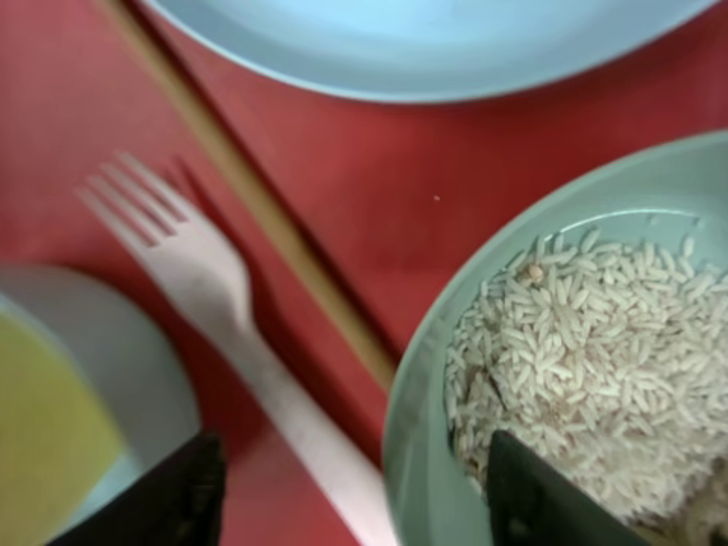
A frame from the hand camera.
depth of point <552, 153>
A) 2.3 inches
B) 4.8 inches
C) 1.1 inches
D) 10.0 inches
B
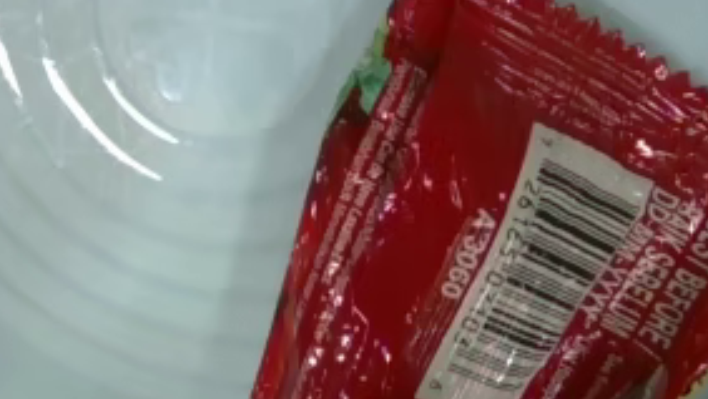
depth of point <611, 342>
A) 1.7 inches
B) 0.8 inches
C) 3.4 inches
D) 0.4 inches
C
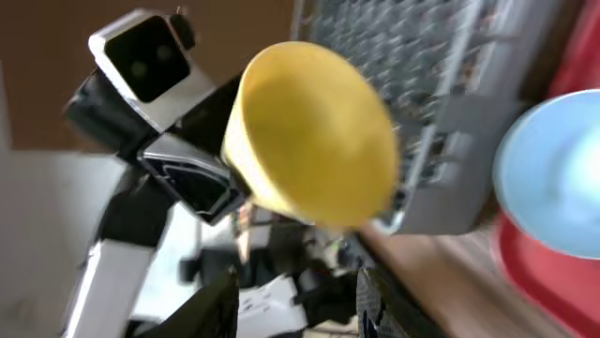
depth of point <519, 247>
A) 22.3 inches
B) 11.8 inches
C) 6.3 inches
B
